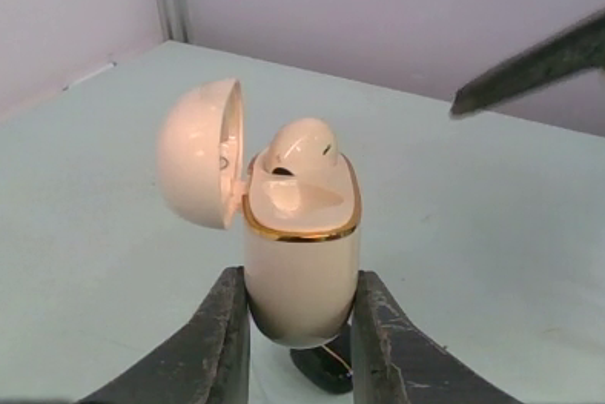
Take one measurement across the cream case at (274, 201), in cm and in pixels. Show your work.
Real span ≈ 5.1 cm
Edges: (193, 90), (351, 305)
Span in the image = √((351 - 193)² + (305 - 90)²) = 267 px
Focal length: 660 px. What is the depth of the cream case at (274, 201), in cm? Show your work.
Depth = focal length × real span / span in the image = 660 × 5.1 / 267 = 12.6 cm
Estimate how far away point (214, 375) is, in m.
0.089
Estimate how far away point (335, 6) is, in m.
0.797
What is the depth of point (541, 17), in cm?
67.1
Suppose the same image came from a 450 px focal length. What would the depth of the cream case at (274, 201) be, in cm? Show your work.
Depth = focal length × real span / span in the image = 450 × 5.1 / 267 = 8.6 cm
